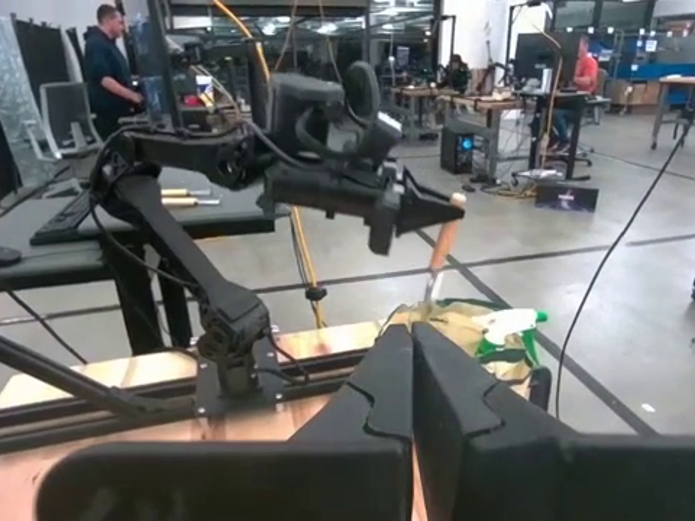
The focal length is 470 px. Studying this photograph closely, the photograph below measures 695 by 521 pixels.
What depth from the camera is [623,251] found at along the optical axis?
3329mm

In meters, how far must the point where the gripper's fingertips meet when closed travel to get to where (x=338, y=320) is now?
2.499

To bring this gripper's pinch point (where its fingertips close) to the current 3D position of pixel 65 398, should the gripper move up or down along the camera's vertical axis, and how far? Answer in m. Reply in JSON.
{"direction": "down", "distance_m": 0.181}

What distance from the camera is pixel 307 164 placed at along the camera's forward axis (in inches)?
19.39

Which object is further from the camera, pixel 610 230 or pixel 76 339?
pixel 610 230

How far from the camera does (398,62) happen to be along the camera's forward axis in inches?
253.53

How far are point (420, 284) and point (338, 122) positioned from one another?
255.1 centimetres

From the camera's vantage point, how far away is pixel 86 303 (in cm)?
287.6

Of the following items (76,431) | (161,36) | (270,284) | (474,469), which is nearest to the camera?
(474,469)

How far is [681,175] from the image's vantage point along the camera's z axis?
5.160m

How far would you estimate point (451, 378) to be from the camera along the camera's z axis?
7.5cm

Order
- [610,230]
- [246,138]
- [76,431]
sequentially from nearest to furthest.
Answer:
[246,138], [76,431], [610,230]

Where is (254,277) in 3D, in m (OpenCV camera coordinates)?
(-0.620, 0.111, 3.153)

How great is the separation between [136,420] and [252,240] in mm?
3174

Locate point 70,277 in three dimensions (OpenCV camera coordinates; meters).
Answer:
(-0.605, 0.036, 1.038)

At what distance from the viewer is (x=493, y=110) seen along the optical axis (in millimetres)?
5044

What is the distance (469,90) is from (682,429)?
4.728 m

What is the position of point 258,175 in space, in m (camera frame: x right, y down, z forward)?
(-0.097, -0.093, 0.518)

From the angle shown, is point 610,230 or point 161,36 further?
point 610,230

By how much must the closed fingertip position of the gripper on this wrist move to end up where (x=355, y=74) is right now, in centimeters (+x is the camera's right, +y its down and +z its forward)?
(-0.6, -21.1, 37.4)

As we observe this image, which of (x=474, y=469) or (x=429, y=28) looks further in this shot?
(x=429, y=28)

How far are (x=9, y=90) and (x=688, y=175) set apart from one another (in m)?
6.853

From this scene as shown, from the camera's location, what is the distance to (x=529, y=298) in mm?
2740

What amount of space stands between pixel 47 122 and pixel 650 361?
4819 mm

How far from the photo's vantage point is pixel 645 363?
2.139 meters

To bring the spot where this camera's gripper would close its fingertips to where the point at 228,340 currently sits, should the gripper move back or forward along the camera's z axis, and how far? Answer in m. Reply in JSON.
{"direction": "forward", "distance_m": 0.530}

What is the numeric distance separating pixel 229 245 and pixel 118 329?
1.248m
